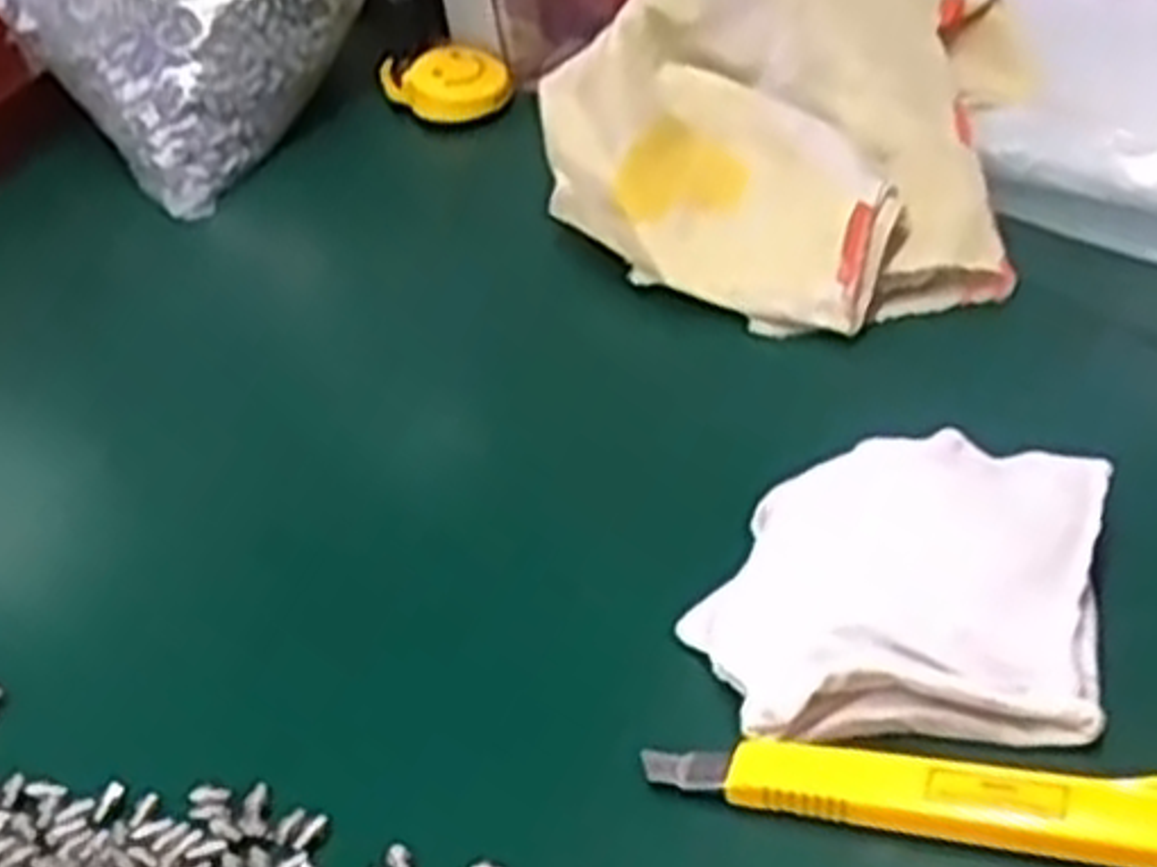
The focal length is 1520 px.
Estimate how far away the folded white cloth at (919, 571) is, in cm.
38.1
